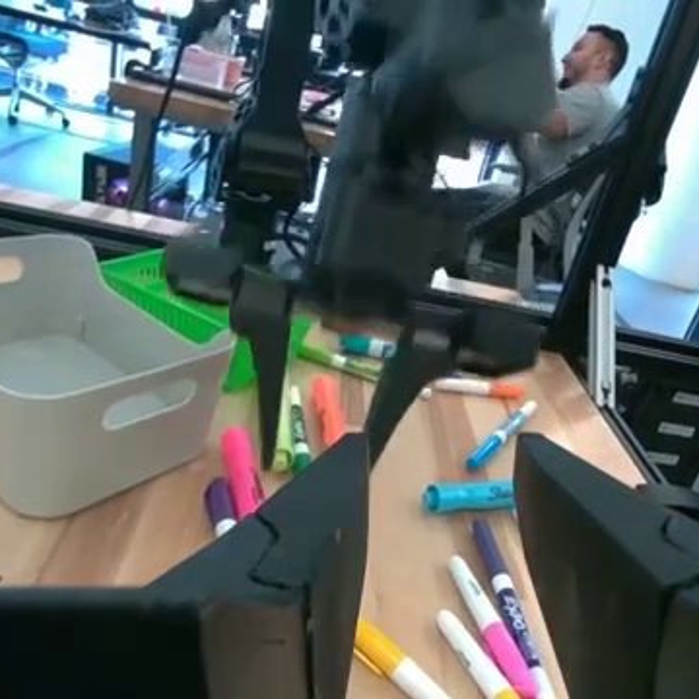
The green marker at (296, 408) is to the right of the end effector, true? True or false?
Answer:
false
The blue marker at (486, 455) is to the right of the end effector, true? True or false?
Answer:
true
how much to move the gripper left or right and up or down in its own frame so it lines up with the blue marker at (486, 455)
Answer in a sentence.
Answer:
To line the gripper up with the blue marker at (486, 455) in its own frame, it should move 6.1 cm to the right and 17.4 cm down.
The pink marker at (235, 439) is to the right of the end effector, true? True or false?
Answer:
false
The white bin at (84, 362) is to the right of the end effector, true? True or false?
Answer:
false
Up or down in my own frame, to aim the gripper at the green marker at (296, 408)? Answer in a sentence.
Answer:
To aim directly at the green marker at (296, 408), the end effector must shift, in its own frame, down.
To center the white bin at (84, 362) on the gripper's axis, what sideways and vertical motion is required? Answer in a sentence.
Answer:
To center the white bin at (84, 362) on the tool axis, the gripper moves 23.5 cm to the left and 10.6 cm down.
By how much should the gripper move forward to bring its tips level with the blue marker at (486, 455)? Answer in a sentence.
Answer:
Along the gripper's pointing direction, the blue marker at (486, 455) lies ahead of the fingertips by 32.0 cm.
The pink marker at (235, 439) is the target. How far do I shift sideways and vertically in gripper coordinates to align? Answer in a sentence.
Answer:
To center the pink marker at (235, 439) on the tool axis, the gripper moves 10.7 cm to the left and 12.8 cm down.
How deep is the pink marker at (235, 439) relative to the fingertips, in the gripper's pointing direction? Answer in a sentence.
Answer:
In the pointing direction, the distance still to close between the jaws and the pink marker at (235, 439) is 25.6 cm.
